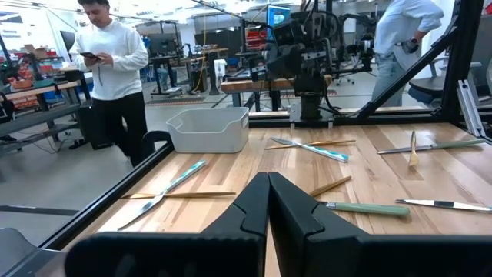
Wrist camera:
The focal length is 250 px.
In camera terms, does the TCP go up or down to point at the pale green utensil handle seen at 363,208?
Down
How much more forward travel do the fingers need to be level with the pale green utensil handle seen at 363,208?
20.8 cm
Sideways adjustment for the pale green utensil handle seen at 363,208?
15.6 cm right
